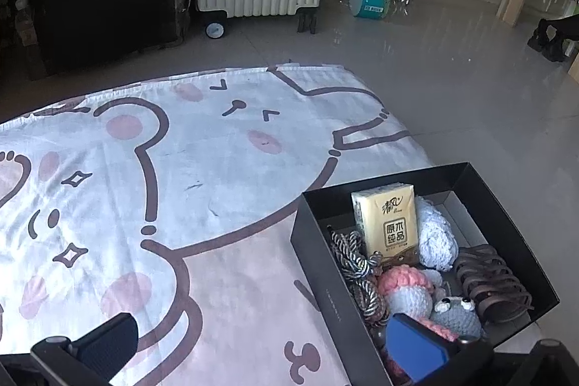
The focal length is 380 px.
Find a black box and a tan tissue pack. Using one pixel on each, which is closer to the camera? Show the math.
Black box: at (460, 194), depth ≈ 36.8 cm
Tan tissue pack: at (384, 212), depth ≈ 30.7 cm
Depths: 30.7 < 36.8
Answer: tan tissue pack
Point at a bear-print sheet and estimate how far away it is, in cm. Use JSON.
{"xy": [149, 201], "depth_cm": 37.2}
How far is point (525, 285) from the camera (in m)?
0.294
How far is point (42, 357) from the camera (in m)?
0.080
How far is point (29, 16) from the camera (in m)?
0.645
